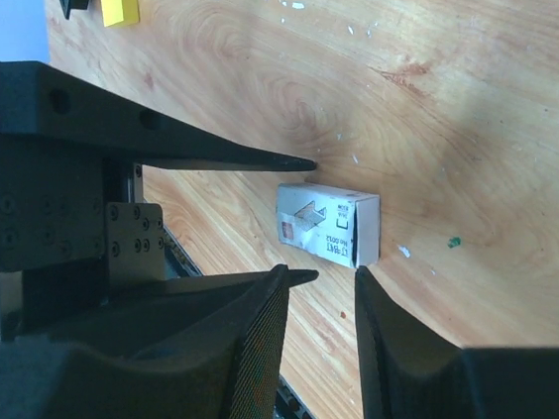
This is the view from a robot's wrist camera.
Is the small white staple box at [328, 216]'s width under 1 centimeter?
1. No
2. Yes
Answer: 1
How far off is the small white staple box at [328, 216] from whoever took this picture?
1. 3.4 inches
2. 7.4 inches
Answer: 2
